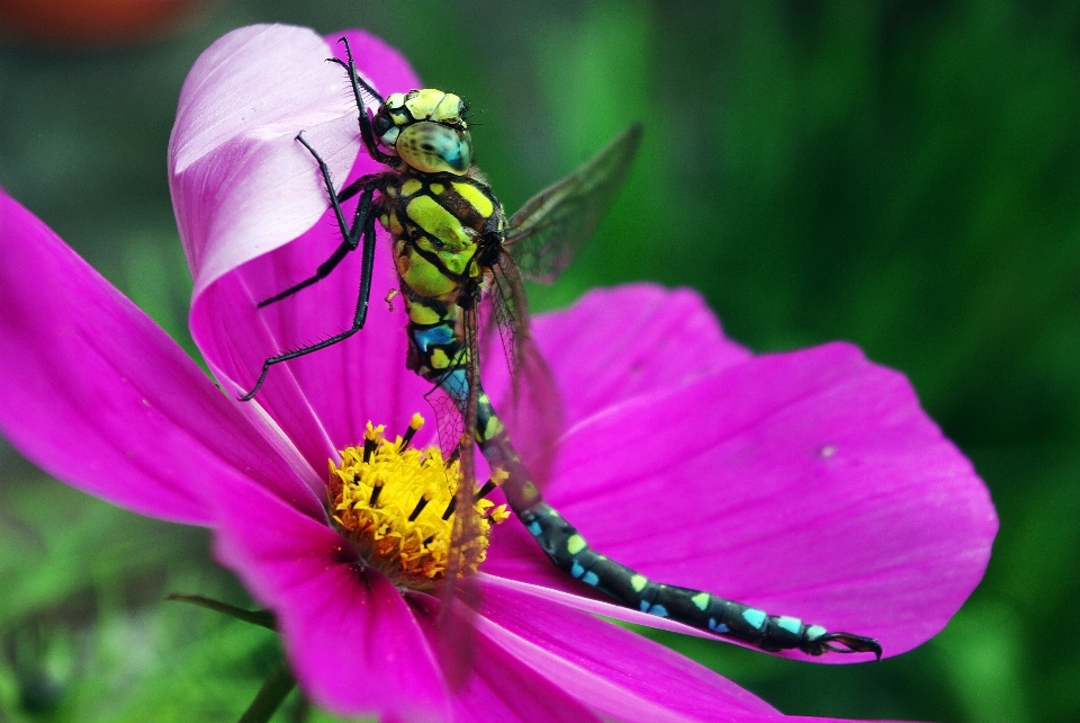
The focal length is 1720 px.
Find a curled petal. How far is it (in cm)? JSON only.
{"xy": [320, 309], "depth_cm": 15.4}
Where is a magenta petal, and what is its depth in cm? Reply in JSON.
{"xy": [782, 497], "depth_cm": 16.0}
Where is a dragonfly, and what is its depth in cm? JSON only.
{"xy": [448, 331], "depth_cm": 14.9}
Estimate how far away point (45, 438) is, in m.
0.116
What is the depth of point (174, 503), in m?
0.123
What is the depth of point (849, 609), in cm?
15.2
